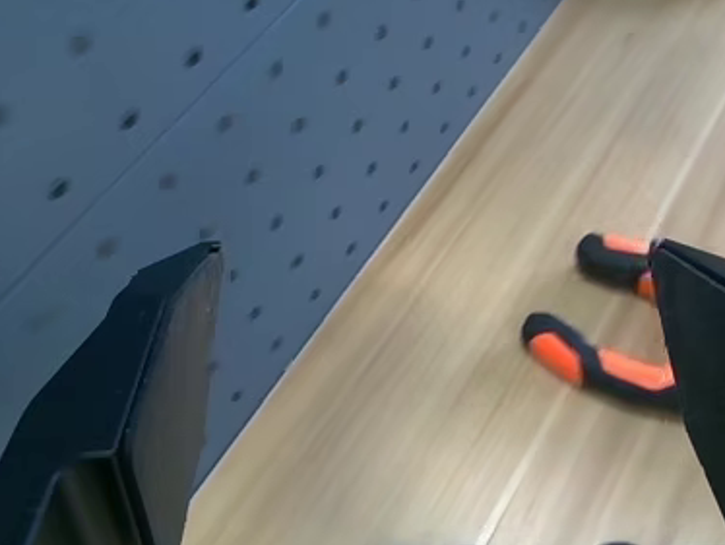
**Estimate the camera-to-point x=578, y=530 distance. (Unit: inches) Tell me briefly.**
9.7 inches, roughly.

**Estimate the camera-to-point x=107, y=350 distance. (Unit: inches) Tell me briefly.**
3.8 inches, roughly.

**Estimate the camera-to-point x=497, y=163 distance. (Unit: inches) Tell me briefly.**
13.1 inches, roughly.

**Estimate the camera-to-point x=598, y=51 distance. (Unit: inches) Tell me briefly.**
14.0 inches, roughly.

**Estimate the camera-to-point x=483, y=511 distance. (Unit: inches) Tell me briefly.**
10.1 inches, roughly.

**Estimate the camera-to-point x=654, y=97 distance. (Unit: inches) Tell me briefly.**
13.2 inches, roughly.

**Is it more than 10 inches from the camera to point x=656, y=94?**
Yes.

